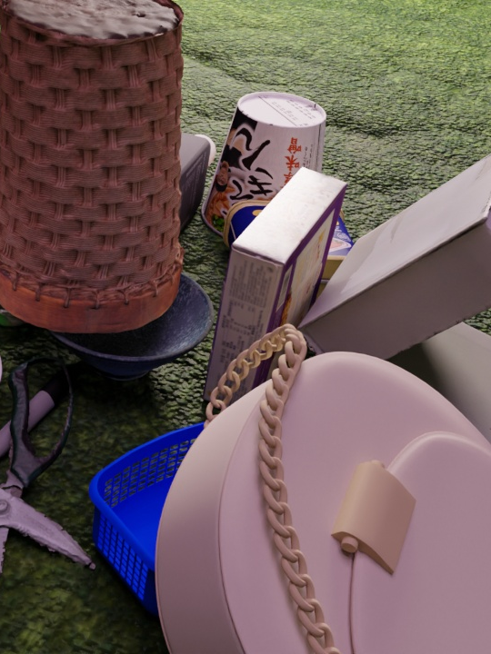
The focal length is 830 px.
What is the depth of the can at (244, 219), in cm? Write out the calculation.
Edges: (231, 206), (338, 267)
Real span: about 11.5 cm
Span in pixels = sqrt((338 - 231)^2 + (267 - 206)^2) = 123 px
Distance = focal length * real span / span in pixels = 830 * 11.5 / 123 = 77.6 cm
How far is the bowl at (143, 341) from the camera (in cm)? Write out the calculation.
Edges: (77, 357), (209, 297)
Real span: about 11.3 cm
Span in pixels = sqrt((209 - 77)^2 + (357 - 297)^2) = 145 px
Distance = focal length * real span / span in pixels = 830 * 11.3 / 145 = 64.7 cm
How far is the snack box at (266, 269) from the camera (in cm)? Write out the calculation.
Edges: (344, 182), (205, 397)
Real span: about 19.8 cm
Span in pixels = sqrt((344 - 205)^2 + (397 - 182)^2) = 256 px
Distance = focal length * real span / span in pixels = 830 * 19.8 / 256 = 64.2 cm
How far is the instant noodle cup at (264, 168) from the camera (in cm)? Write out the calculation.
Edges: (269, 91), (221, 235)
Real span: about 15.3 cm
Span in pixels = sqrt((269 - 221)^2 + (235 - 91)^2) = 152 px
Distance = focal length * real span / span in pixels = 830 * 15.3 / 152 = 83.5 cm
